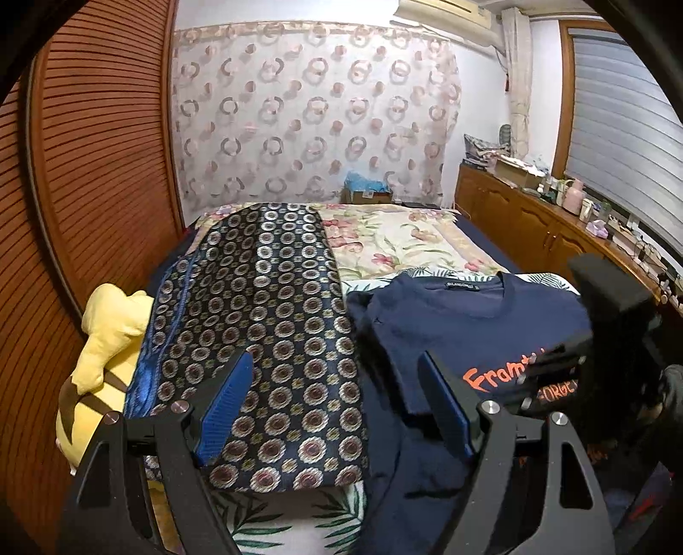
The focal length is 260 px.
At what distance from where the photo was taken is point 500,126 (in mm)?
1667

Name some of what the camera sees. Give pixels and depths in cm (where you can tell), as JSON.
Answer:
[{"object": "wooden louvred wardrobe", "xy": [86, 179]}, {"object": "navy T-shirt", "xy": [461, 325], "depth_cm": 30.1}, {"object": "floral sheet", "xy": [406, 239], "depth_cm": 107.5}, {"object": "yellow plush toy", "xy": [103, 354]}, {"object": "dark patterned folded quilt", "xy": [265, 325], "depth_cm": 20.4}, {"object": "cluttered wooden cabinet", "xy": [534, 213], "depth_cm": 123.5}]

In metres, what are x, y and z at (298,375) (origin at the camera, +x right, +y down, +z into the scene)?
(-0.026, 0.059, 0.170)

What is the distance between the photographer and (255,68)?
126.6cm

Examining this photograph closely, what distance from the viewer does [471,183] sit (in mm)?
1799

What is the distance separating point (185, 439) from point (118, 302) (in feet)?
1.376

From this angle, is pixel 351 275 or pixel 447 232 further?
pixel 447 232

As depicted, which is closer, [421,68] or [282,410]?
[282,410]

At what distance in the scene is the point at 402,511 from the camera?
0.136 meters

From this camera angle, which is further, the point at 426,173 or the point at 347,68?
the point at 426,173

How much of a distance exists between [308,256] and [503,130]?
2386 mm

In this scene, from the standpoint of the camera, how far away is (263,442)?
13.2 centimetres

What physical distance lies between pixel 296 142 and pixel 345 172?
42.0 centimetres

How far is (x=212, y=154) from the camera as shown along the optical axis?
5.168 feet

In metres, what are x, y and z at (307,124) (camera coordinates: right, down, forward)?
(-0.202, -1.144, 1.585)

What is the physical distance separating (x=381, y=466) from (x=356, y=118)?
197.0 cm

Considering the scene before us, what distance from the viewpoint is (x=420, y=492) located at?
146 millimetres

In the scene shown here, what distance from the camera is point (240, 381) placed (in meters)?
0.095
